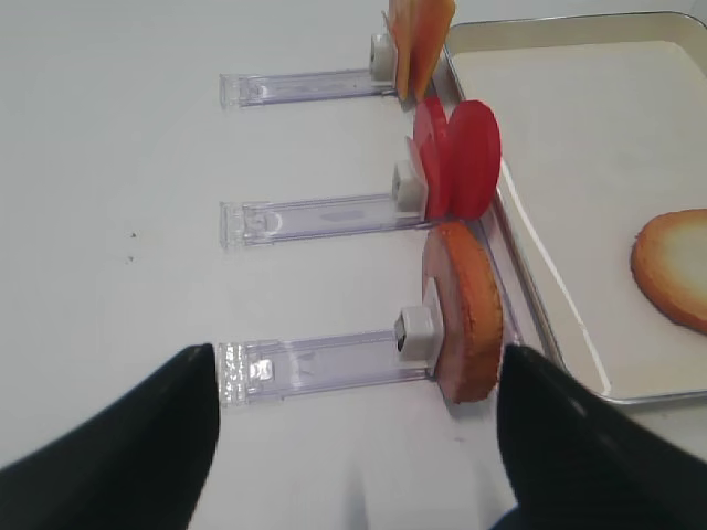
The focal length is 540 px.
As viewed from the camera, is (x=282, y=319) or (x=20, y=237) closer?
(x=282, y=319)

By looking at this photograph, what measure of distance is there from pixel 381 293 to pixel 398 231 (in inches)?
2.14

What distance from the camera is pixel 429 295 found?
0.308 m

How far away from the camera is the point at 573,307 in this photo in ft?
1.175

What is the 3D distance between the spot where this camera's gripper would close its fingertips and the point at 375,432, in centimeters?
20.4

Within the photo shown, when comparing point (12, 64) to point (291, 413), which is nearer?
point (291, 413)

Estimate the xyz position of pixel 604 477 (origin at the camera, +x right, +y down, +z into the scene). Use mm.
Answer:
(34, 32, 74)

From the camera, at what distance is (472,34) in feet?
1.658

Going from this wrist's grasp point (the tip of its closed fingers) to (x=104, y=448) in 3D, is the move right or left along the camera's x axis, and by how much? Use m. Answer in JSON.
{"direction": "left", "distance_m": 0.036}

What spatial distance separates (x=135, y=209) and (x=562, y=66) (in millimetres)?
391

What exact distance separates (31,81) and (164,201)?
0.639ft

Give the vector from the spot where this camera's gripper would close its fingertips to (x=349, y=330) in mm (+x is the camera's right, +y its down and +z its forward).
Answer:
(-4, 30, 224)

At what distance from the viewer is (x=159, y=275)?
367mm

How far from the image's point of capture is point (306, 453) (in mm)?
301

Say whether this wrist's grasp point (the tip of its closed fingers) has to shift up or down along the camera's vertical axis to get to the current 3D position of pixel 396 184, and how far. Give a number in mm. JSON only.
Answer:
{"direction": "up", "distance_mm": 68}

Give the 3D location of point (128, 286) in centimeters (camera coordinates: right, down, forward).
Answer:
(-15.0, 3.0, 36.1)

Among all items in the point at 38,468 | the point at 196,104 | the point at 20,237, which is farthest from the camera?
the point at 196,104

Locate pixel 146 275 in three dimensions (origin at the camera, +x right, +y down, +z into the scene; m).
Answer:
(-0.140, 0.024, 0.367)

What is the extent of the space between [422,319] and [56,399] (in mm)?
216

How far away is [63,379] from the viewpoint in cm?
32.3

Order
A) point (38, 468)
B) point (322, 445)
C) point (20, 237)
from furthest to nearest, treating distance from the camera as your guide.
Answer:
point (20, 237), point (322, 445), point (38, 468)

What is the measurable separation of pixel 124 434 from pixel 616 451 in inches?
2.78

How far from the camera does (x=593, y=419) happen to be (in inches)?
3.35

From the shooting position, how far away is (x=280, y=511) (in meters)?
0.284

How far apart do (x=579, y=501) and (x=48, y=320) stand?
0.348 metres

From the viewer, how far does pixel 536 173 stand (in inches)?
16.79

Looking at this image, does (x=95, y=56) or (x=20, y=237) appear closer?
(x=20, y=237)
